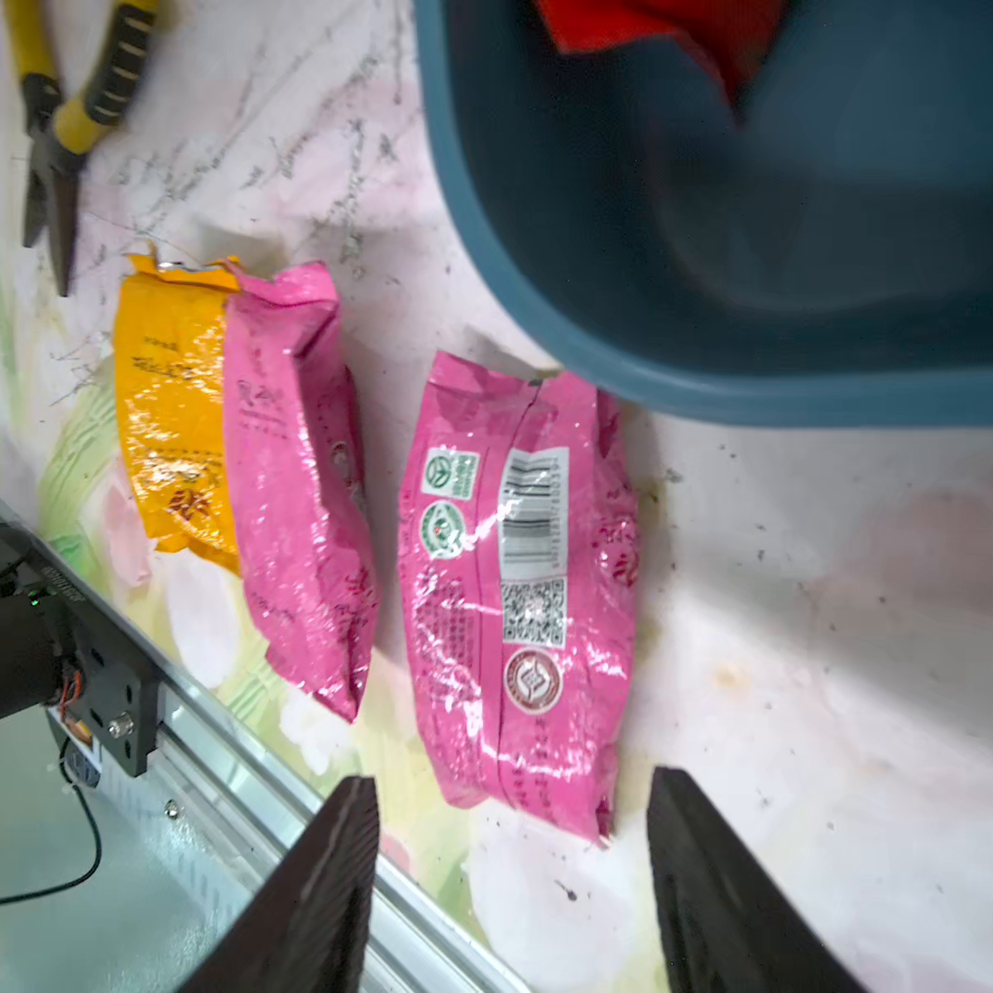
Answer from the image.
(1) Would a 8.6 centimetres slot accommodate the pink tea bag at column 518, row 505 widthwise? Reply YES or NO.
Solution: YES.
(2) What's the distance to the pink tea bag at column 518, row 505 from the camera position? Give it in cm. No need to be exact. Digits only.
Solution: 13
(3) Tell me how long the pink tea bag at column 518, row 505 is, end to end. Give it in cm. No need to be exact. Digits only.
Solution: 10
